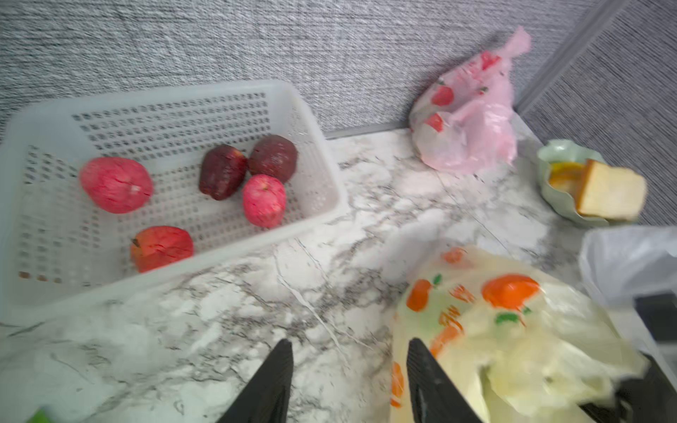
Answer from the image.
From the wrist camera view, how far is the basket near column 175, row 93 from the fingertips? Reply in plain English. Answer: From the end effector fingertips to the basket near column 175, row 93 it is 40.6 centimeters.
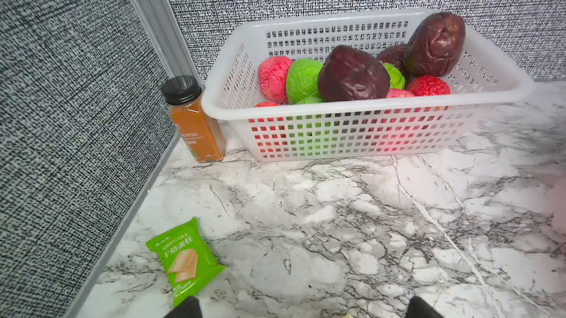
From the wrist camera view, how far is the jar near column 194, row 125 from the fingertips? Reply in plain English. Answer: From the end effector fingertips to the jar near column 194, row 125 it is 25.0 centimeters.
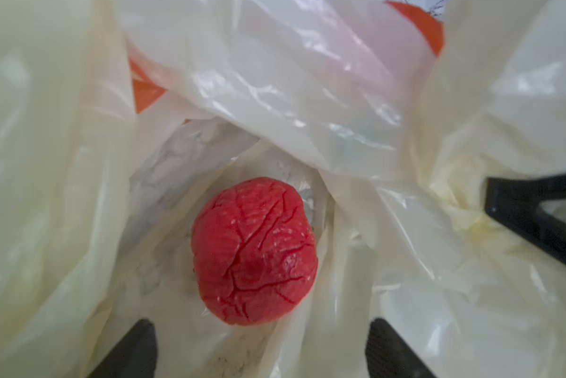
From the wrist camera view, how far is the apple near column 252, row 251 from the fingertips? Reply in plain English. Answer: From the end effector fingertips to the apple near column 252, row 251 it is 4.6 centimeters.
